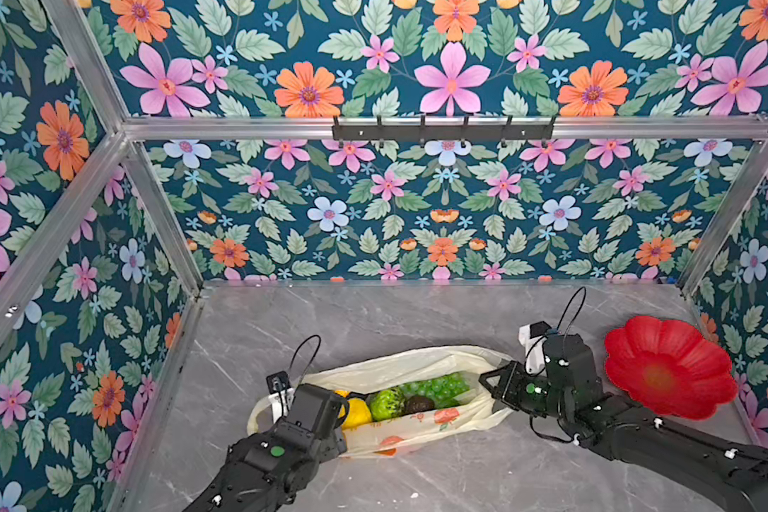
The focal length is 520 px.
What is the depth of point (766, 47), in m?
0.859
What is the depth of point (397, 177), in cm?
105.7
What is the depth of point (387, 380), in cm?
90.0
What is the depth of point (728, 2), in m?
0.810
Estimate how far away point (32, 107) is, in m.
0.763
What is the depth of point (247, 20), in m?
0.816
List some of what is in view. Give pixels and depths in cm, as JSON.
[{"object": "black hook rack", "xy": [423, 131], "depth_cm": 93.5}]
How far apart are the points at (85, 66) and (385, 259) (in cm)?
65.5
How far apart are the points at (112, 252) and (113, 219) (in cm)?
6.2
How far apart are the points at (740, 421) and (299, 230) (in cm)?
101.4
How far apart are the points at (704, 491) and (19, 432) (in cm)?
89.6
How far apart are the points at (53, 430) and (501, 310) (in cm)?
87.3
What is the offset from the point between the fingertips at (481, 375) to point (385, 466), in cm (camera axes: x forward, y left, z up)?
5.2, 16.8, -17.0
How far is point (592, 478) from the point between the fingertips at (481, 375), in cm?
28.0
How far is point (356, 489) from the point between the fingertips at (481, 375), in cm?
30.0
